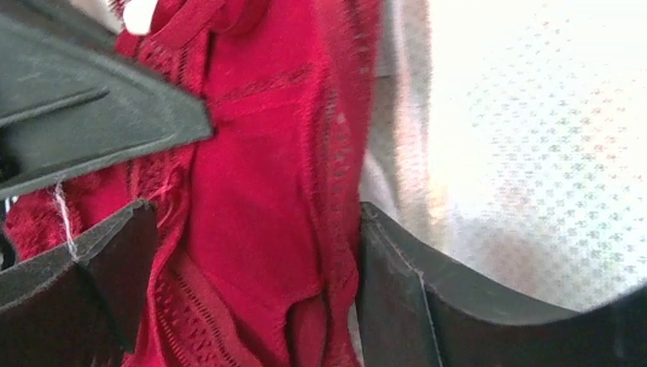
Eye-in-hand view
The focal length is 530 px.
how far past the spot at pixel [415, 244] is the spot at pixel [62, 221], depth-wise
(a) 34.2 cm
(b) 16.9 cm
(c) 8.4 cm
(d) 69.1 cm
(c)
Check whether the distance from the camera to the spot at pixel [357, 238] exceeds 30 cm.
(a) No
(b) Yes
(a)
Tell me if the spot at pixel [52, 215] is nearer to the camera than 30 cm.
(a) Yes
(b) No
(a)
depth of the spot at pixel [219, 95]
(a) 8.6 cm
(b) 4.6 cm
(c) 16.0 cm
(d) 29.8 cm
(c)
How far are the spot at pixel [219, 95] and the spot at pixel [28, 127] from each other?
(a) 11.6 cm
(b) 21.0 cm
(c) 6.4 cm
(c)
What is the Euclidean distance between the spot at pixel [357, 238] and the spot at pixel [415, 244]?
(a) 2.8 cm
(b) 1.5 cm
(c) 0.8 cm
(a)
